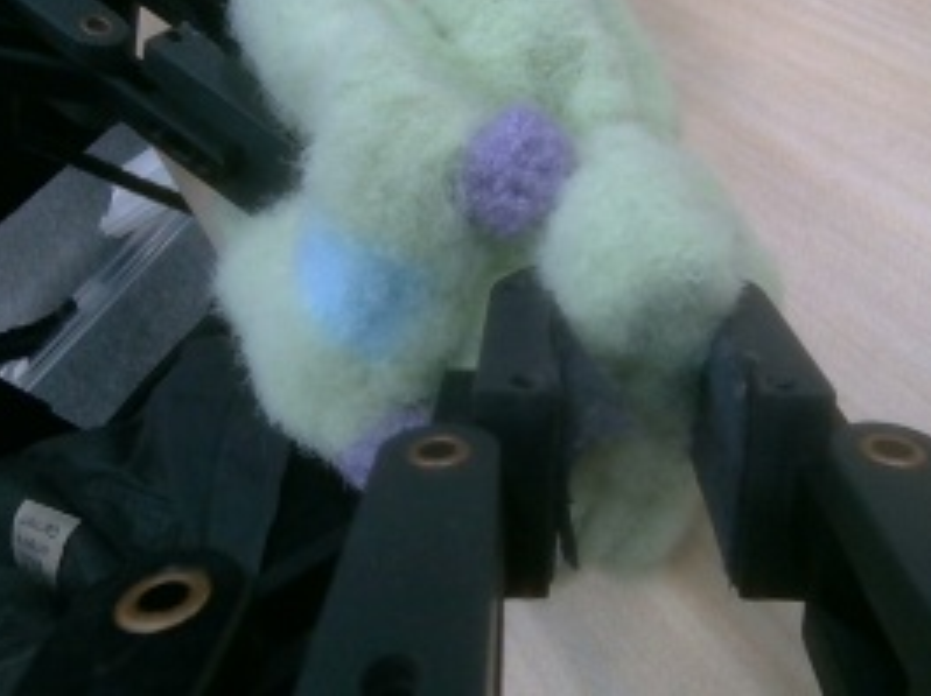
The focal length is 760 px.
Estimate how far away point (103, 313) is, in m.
1.319
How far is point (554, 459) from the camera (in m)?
0.072
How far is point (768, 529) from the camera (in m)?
0.074
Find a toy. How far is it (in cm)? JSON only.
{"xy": [474, 96], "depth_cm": 9.5}
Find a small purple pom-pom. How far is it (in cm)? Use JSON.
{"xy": [519, 159], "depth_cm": 8.8}
